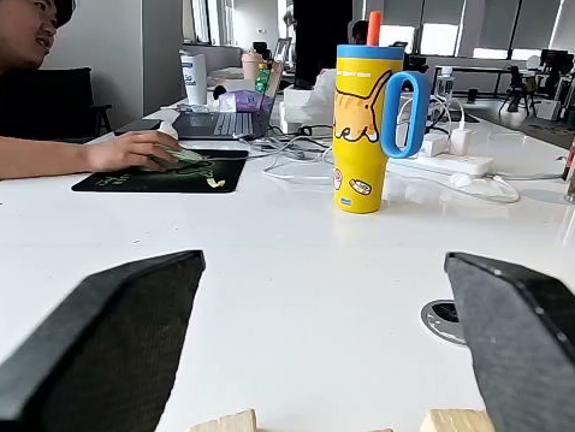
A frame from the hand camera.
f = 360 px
How far off is the spot at (467, 223) from the spot at (330, 241)? (Unit: cm) -> Roughly 19.7 cm
How far away from the viewer does the spot at (363, 155) sit? (Unit: cm) -> Roughly 47.3 cm
i need the depth for the spot at (330, 241)
(Unit: cm) -> Roughly 42.3 cm
Could you work out the distance between the spot at (363, 155) and the spot at (17, 250)? (Unit: cm) -> Roughly 40.4 cm
Which is the far one, the spot at (529, 357) or the spot at (249, 70)? -> The spot at (249, 70)
